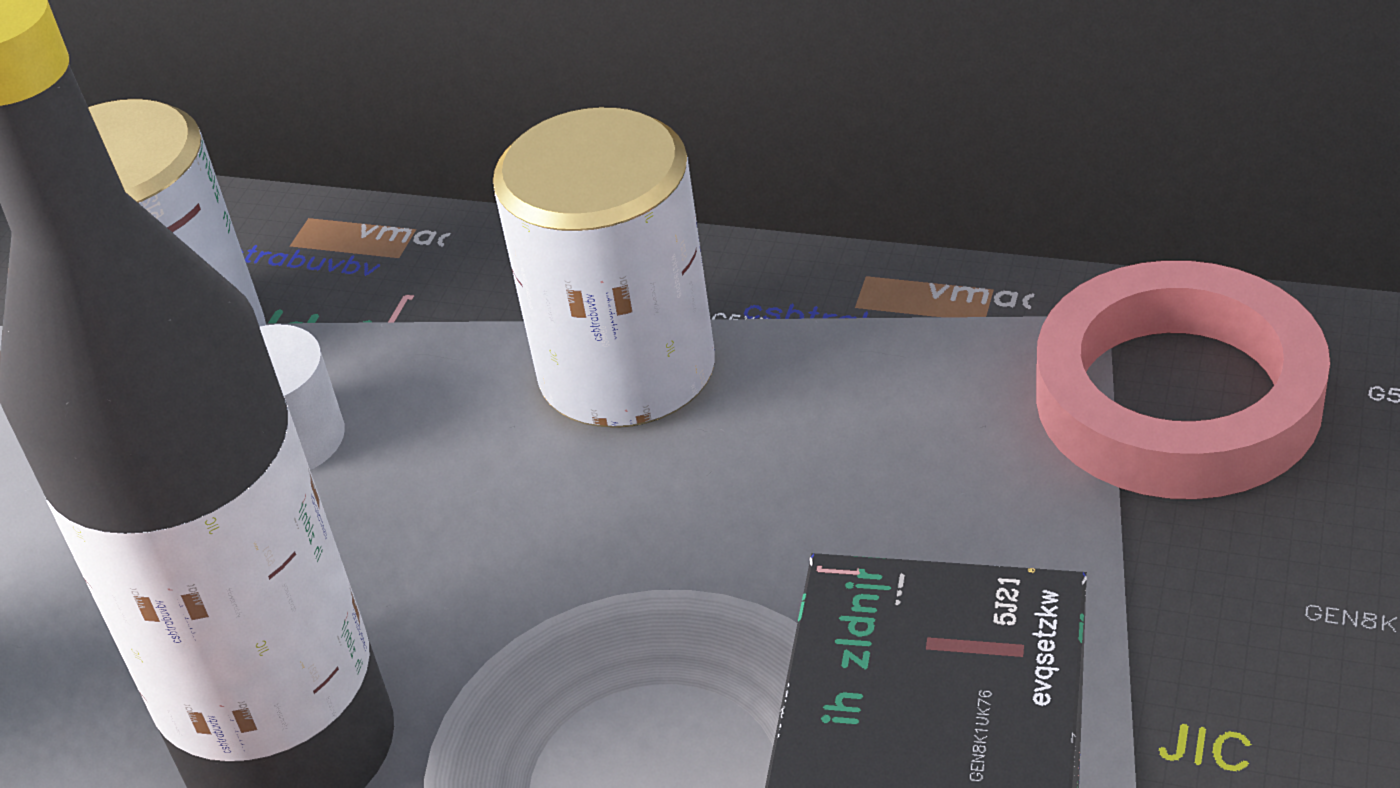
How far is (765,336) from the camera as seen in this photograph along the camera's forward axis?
0.83 meters

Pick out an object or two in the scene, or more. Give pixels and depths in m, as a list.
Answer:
- bottle (172, 458): 0.558 m

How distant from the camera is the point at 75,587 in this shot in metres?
0.77

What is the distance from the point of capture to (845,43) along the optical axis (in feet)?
3.70

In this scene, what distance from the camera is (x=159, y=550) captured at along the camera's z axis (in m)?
0.58

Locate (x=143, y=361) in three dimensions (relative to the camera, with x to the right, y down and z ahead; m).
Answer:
(-0.153, -0.009, 0.545)

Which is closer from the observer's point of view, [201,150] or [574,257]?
[574,257]

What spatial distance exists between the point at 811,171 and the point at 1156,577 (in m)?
0.53

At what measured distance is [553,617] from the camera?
71.0 centimetres

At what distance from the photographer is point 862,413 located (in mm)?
792

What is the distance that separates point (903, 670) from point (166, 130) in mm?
464

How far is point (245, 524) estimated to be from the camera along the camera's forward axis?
587 mm

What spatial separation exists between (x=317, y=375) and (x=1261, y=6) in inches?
21.50

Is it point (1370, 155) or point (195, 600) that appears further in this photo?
point (1370, 155)

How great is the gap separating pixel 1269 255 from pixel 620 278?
53.9 cm

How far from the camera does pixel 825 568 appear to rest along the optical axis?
0.47 metres

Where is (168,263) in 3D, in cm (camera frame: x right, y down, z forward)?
(-14.7, -3.6, 54.9)

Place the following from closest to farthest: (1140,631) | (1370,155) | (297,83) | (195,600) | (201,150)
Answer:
(195,600) → (1140,631) → (201,150) → (1370,155) → (297,83)
